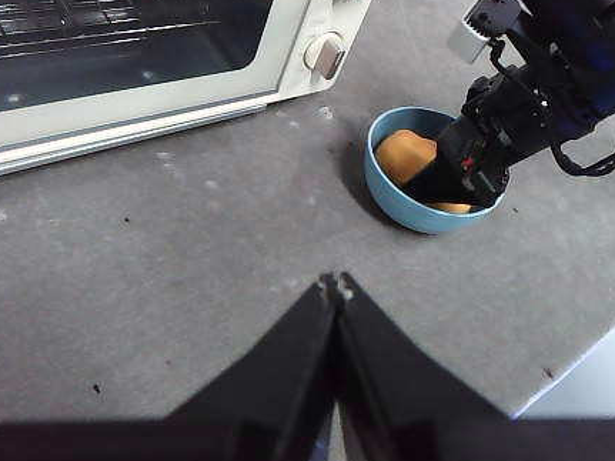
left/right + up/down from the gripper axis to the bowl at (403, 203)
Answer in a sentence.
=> Move the gripper 0.052 m to the right and 0.134 m down.
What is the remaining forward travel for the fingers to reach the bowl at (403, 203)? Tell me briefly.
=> 0.354 m in the pointing direction.
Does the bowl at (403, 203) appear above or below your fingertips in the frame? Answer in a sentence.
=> In the frame, the bowl at (403, 203) is above the fingertips.
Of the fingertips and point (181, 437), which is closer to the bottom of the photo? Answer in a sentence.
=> Point (181, 437) is closer to the bottom edge than the fingertips.
